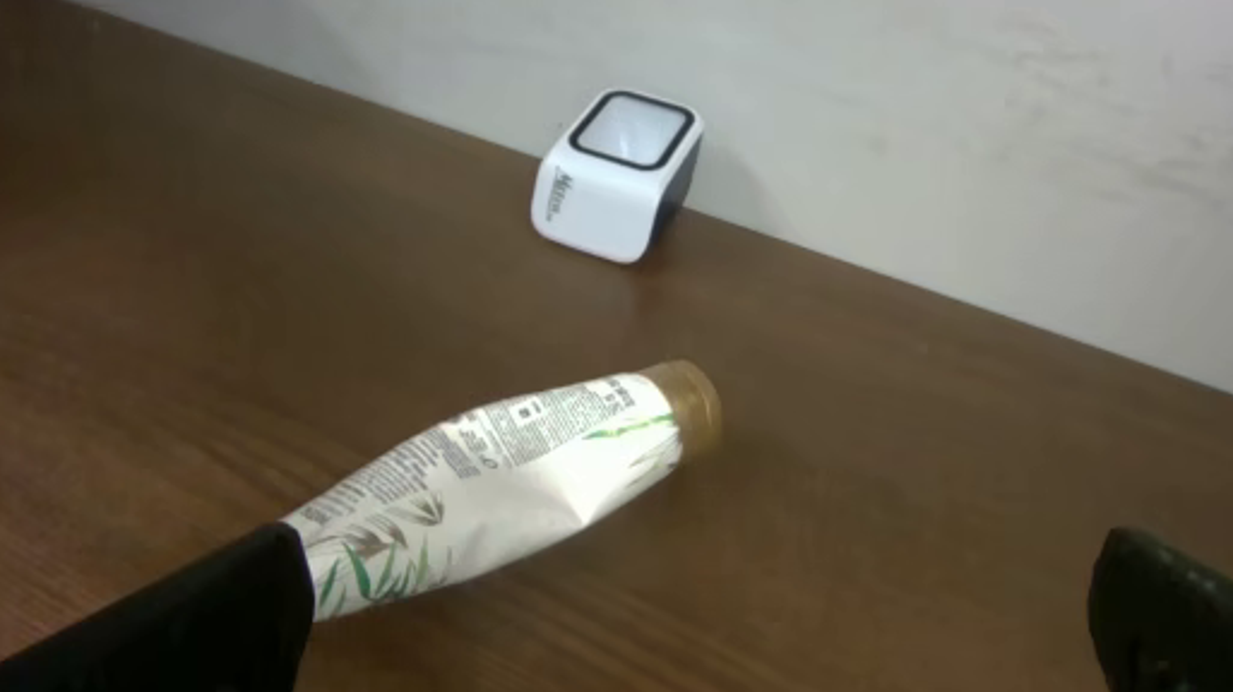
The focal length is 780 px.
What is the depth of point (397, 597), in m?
0.258
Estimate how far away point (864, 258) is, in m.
0.637
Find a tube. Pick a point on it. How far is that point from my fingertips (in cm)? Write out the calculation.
Where the fingertips would meet: at (688, 569), depth ~ 9.5 cm
Tube: at (529, 467), depth ~ 30.3 cm
Ahead = object depth - fingertip depth = 30.3 - 9.5 = 20.8 cm
Right of the fingertips ~ -6.2 cm
Down from the fingertips ~ 3.7 cm
Total distance = sqrt(ahead**2 + right**2 + down**2) = sqrt(20.8**2 + (-6.2)**2 + 3.7**2) = 22.0 cm
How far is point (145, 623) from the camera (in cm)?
6.9
